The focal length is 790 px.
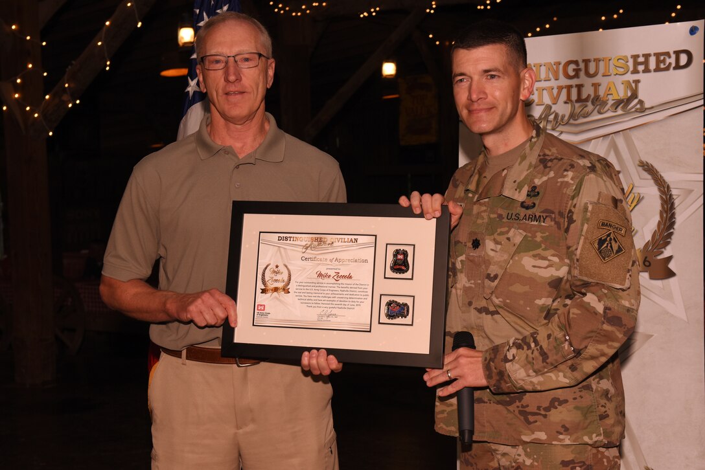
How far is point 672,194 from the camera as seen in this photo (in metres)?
3.05

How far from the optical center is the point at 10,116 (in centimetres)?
681

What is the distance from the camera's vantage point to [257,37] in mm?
2260

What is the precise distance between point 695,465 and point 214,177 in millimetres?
2204

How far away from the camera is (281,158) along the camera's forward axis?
2.32 meters

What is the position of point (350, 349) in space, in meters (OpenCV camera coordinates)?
(0.00, 0.30, 2.08)

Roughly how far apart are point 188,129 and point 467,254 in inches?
84.5

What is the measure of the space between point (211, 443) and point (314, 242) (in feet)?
2.13

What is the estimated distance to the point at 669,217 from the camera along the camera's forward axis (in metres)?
3.05

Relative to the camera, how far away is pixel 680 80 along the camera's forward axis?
9.84 ft

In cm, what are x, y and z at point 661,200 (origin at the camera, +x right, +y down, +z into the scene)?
(120, -13, 306)

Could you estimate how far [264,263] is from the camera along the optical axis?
2170mm

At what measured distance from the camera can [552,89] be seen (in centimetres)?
320

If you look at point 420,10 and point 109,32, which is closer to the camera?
point 109,32

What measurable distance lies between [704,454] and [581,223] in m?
1.63

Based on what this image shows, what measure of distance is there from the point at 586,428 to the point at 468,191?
2.39 feet

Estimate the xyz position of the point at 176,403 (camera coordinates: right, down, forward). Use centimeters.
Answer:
(-50, 48, 225)

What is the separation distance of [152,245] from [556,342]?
3.88ft

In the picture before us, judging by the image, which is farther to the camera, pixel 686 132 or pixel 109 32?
pixel 109 32

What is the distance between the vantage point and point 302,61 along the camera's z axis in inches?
299

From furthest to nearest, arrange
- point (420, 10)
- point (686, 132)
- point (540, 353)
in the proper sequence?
point (420, 10) → point (686, 132) → point (540, 353)

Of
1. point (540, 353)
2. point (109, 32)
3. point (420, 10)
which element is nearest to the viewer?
point (540, 353)

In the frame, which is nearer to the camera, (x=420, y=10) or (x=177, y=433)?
(x=177, y=433)
